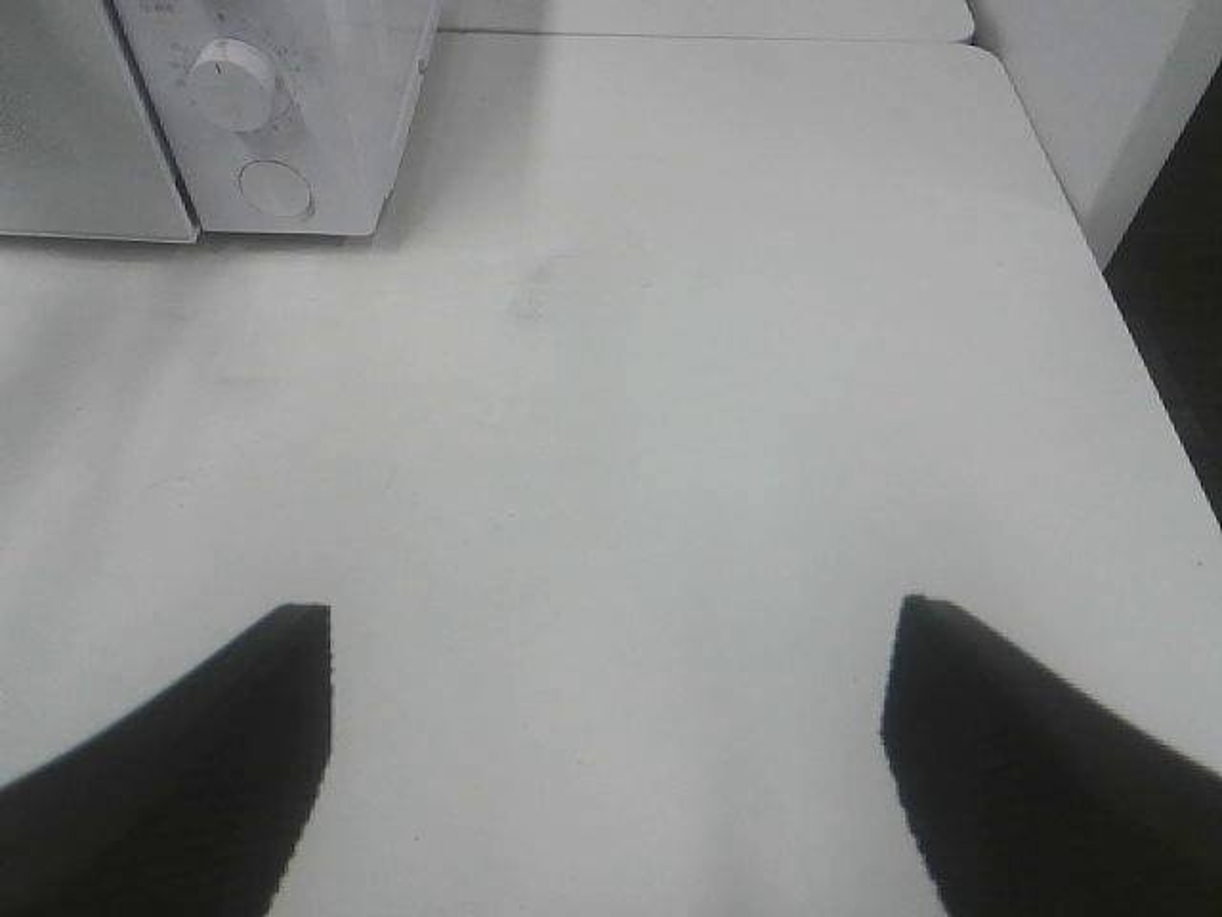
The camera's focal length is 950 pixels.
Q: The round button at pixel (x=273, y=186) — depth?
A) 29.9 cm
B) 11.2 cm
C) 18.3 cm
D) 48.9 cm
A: D
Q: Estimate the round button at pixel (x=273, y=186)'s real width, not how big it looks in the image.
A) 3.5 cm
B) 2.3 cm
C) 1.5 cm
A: A
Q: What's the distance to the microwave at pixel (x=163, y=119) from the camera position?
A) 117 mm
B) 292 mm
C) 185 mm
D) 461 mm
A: D
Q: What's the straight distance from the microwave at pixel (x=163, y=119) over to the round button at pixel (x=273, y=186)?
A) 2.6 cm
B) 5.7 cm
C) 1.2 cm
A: B
